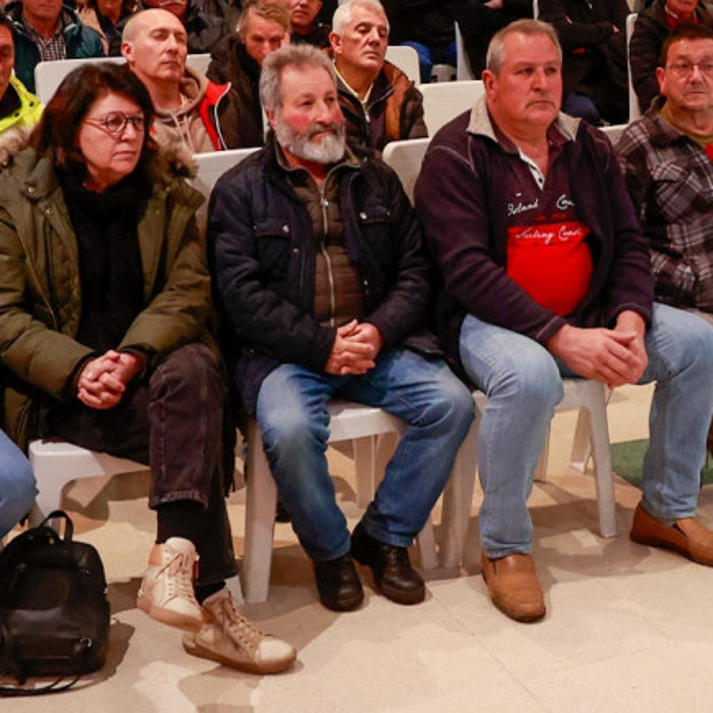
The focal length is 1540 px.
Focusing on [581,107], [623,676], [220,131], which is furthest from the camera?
[581,107]

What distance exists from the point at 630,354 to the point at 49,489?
122 cm

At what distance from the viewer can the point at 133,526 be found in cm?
358

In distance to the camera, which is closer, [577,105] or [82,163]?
[82,163]

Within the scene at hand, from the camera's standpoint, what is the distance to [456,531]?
10.9 ft

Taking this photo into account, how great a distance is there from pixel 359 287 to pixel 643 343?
0.64 m

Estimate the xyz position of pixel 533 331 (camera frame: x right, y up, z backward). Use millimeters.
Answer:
(370, 50, -3235)

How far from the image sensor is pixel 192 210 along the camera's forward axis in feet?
10.2

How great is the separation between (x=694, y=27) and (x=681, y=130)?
0.23m

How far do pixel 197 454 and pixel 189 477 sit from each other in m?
0.05

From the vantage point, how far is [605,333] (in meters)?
3.24

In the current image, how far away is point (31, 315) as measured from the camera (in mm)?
2989

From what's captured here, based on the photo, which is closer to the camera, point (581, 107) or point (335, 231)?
point (335, 231)

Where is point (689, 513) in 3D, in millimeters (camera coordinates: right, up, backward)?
(733, -348, -3389)

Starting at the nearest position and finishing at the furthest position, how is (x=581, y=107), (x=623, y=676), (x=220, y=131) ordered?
(x=623, y=676) < (x=220, y=131) < (x=581, y=107)

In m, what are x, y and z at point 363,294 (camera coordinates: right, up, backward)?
(0.01, 0.13, -3.26)

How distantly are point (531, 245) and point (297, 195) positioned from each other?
53 cm

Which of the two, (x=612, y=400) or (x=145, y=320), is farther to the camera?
(x=612, y=400)

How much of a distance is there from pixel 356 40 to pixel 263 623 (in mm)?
1639

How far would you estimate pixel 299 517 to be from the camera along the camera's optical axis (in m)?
3.08

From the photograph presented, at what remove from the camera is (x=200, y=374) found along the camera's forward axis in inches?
115

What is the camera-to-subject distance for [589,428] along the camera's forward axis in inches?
147

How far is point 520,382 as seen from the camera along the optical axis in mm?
3122
